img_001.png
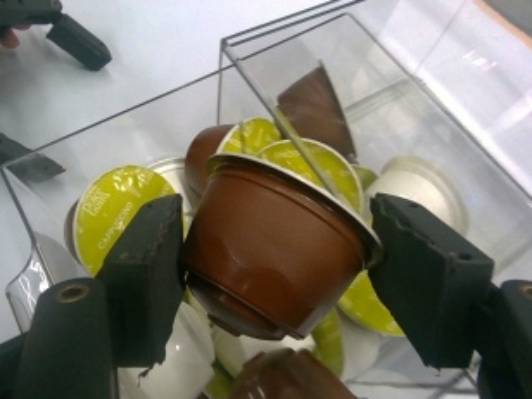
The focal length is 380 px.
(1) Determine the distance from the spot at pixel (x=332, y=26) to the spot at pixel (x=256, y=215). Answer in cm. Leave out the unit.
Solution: 13.9
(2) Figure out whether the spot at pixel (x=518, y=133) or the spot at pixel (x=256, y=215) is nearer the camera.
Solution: spot at pixel (x=256, y=215)
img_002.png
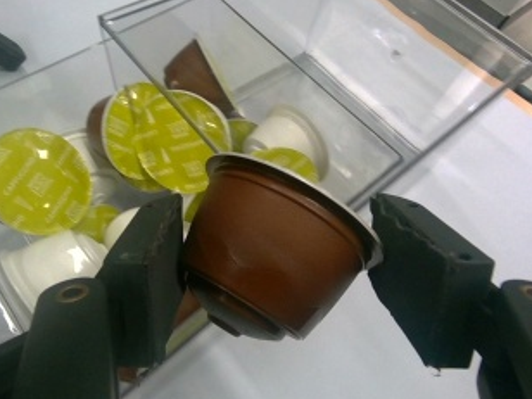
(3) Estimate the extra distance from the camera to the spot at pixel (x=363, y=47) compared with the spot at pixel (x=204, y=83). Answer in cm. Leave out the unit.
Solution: 17.3
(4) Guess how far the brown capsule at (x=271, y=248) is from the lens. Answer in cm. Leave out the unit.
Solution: 7.0
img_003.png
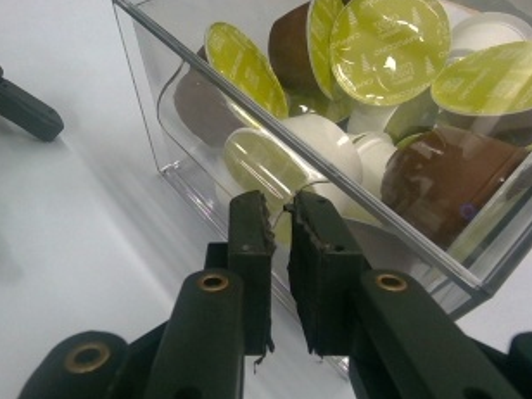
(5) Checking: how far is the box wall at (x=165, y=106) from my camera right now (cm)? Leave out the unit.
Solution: 17.4
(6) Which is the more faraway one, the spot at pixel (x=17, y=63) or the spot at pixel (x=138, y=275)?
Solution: spot at pixel (x=17, y=63)
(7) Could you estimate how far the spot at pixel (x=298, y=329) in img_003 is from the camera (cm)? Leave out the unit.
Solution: 18.2
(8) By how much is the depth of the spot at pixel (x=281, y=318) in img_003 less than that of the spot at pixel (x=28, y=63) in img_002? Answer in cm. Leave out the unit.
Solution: 11.7
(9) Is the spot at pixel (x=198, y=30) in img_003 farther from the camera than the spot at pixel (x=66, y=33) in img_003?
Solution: No
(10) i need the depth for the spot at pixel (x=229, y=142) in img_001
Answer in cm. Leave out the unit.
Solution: 15.9
